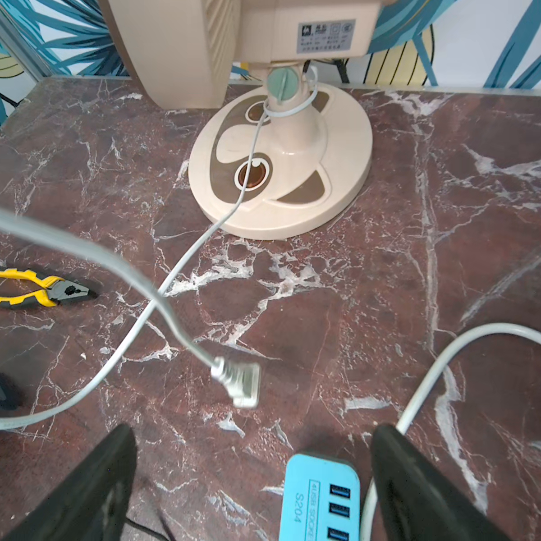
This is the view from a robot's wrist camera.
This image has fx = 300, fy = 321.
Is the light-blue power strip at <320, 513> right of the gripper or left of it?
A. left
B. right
B. right
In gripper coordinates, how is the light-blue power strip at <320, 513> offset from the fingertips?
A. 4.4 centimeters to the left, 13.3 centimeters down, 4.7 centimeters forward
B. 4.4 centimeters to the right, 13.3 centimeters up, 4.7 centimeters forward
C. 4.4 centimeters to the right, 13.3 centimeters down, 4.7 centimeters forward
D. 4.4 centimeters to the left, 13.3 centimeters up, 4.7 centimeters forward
C. 4.4 centimeters to the right, 13.3 centimeters down, 4.7 centimeters forward
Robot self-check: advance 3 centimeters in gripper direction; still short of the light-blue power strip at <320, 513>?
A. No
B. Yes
B. Yes
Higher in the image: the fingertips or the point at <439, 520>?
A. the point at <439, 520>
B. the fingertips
B. the fingertips
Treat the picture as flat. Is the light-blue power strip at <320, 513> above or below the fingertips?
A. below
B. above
A. below
